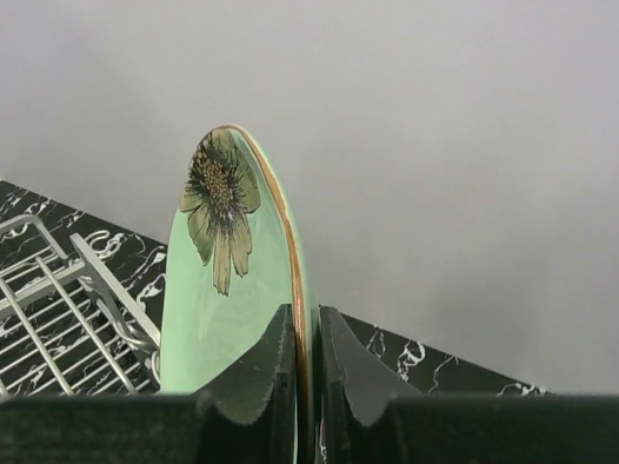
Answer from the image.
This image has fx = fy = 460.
### Find the depth of point (488,199). Give it in inches.
about 15.3 in

### depth of point (308,125)
Give it in inches.
about 16.5 in

### What distance is point (401,302) from the camera at (inches)?
about 20.9 in

### What distance is point (391,106) from the camera at (inches)?
about 14.6 in

### So how far is point (401,302) from point (283,67) (inches)?
about 11.4 in

### Depth check: which is nearer the camera, point (283,67) or point (557,20)?
point (557,20)

### what is distance of point (395,362) to the camera
Give it in inches.
about 21.5 in

